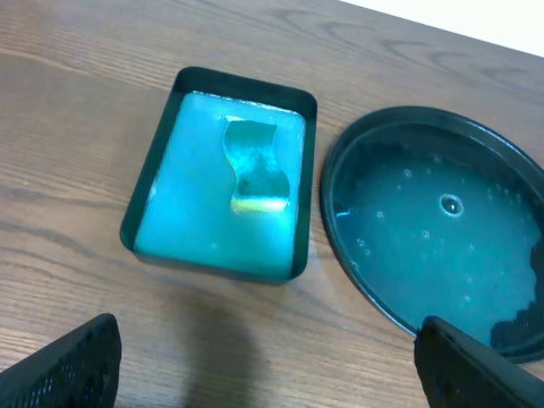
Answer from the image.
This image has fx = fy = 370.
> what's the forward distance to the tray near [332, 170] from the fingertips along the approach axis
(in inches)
15.0
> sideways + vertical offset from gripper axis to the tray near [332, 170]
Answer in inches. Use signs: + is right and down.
[+3.2, +3.9]
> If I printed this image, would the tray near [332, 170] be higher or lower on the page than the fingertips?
higher
